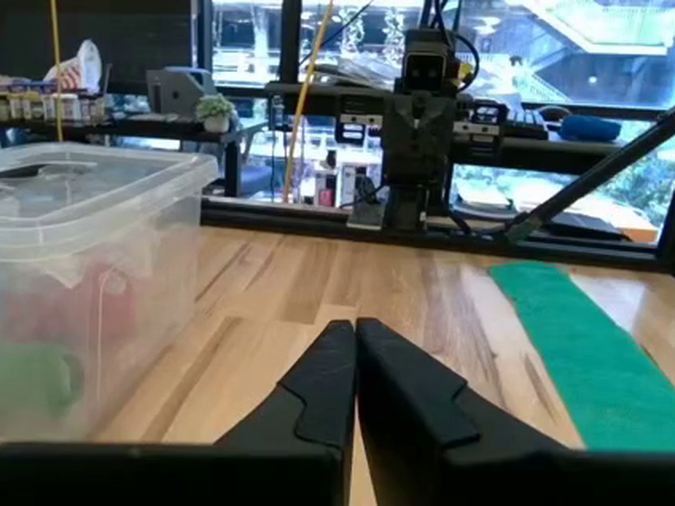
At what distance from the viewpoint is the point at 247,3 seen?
3.032 m

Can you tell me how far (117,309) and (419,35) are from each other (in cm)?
43.3

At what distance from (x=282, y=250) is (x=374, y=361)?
57.0 cm

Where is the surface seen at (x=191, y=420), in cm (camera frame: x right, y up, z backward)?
(-9.7, -11.2, -33.4)

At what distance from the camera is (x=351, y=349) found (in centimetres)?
8.8

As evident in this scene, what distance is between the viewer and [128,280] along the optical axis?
0.371 m

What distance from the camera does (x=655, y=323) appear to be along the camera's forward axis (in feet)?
1.906

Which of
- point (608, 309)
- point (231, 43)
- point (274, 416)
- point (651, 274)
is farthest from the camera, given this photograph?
point (231, 43)

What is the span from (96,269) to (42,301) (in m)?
0.051

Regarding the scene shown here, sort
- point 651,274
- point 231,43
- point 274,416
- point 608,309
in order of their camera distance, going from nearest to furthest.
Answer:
point 274,416 < point 608,309 < point 651,274 < point 231,43

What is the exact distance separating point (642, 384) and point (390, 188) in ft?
1.341

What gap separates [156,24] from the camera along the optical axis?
127.38 inches

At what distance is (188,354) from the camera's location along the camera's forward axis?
404 millimetres

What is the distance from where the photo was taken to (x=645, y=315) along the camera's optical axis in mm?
601

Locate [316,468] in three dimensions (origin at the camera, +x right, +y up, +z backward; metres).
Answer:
(-0.002, -0.014, -0.034)

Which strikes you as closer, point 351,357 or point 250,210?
point 351,357

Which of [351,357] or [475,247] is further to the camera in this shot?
[475,247]

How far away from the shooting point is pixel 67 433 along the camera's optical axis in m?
0.312

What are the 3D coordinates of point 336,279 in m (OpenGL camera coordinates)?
(-0.003, -0.030, -0.583)

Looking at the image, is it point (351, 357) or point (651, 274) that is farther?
point (651, 274)

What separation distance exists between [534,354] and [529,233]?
1.042 feet

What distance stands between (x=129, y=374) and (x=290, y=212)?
42.0 centimetres

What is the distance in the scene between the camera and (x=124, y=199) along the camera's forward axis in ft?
1.086
